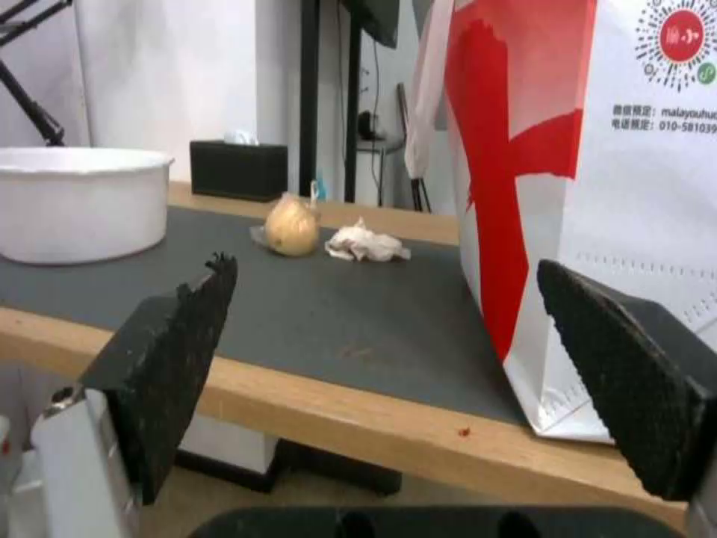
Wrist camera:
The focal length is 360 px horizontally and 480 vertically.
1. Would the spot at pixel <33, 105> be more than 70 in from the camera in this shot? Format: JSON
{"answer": false}
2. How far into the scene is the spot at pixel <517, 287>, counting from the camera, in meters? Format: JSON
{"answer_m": 0.263}
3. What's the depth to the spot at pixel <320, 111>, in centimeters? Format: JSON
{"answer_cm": 141.6}
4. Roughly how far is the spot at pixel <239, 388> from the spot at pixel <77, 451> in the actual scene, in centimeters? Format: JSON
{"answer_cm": 22.6}
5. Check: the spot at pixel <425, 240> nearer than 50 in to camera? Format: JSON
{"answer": true}
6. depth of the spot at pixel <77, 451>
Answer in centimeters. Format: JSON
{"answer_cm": 6.0}
